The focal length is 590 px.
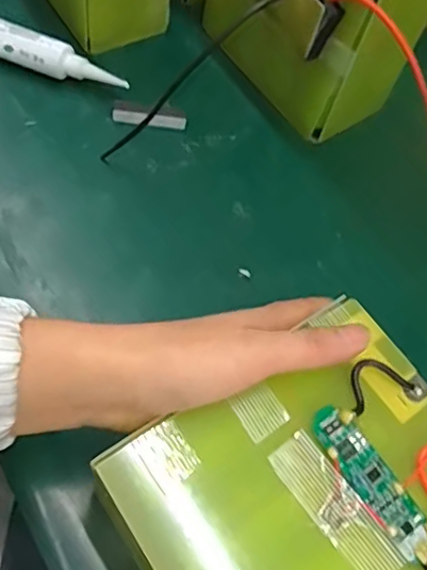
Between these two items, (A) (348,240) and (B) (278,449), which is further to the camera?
(A) (348,240)

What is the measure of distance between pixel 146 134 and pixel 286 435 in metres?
0.241

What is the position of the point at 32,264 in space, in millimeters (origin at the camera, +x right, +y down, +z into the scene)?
(-109, -12, 355)

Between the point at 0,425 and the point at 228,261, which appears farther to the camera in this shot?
the point at 228,261

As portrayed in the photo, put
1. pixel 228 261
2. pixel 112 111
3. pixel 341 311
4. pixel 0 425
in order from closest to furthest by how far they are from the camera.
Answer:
pixel 0 425
pixel 341 311
pixel 228 261
pixel 112 111

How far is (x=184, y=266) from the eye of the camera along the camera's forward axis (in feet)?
1.222

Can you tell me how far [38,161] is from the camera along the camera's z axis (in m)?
0.391

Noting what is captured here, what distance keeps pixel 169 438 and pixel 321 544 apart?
0.234 feet

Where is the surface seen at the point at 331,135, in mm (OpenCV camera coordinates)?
(87, -110, 437)

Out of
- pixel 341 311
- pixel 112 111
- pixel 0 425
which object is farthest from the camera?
pixel 112 111

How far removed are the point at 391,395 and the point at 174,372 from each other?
9.9 cm

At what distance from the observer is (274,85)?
17.02 inches

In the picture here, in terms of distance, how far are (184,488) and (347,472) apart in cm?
6.7

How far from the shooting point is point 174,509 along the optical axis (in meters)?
0.237

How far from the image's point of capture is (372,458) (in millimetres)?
254

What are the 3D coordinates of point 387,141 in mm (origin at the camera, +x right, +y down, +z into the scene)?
(128, -106, 438)

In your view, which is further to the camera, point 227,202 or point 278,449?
point 227,202

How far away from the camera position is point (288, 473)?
0.818 ft

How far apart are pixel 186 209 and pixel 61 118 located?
114mm

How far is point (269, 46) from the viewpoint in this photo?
41.8 centimetres

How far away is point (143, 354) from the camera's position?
0.241 metres

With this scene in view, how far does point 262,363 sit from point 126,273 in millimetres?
145

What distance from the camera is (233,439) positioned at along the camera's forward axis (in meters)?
0.252
